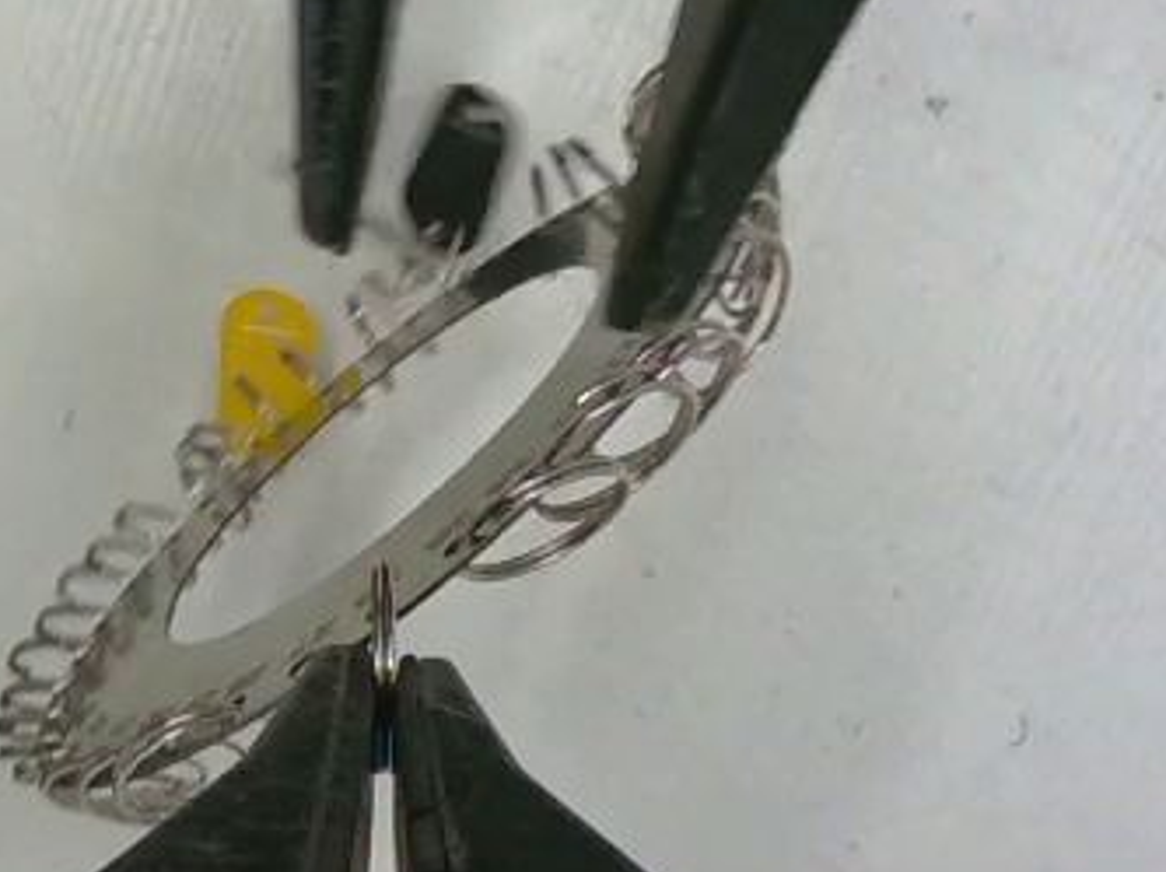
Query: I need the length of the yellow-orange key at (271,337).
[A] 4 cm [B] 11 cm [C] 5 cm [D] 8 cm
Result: A
